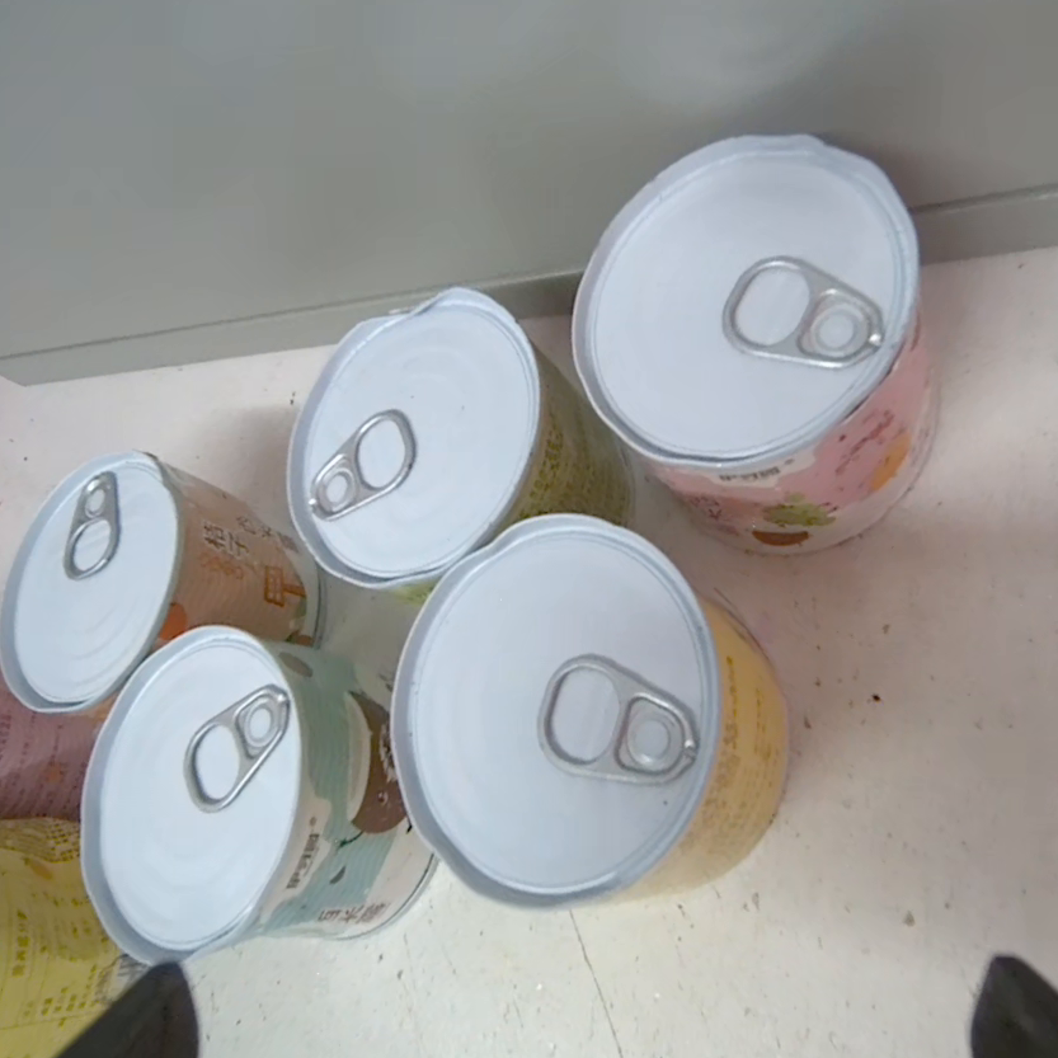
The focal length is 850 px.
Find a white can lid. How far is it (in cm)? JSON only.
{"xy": [742, 324], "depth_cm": 18.2}
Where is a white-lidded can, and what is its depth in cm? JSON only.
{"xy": [243, 827], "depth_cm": 20.1}
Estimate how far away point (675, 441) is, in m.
0.18
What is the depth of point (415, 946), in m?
0.24
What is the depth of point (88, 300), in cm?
32.4
